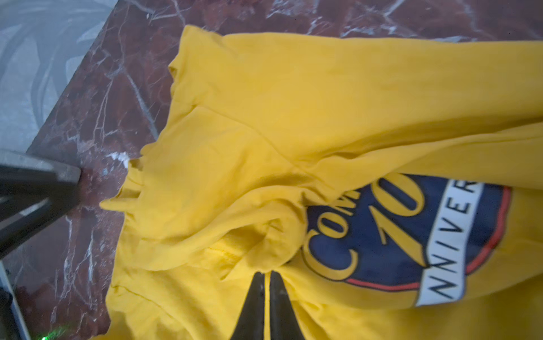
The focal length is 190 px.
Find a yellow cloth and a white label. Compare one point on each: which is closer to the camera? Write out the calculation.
Yellow cloth: at (298, 116), depth ≈ 16.6 cm
White label: at (444, 275), depth ≈ 11.8 cm
Comparison: 11.8 < 16.6
Closer: white label
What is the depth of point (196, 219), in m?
0.17
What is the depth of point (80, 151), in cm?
28.1
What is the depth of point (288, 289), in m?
0.15
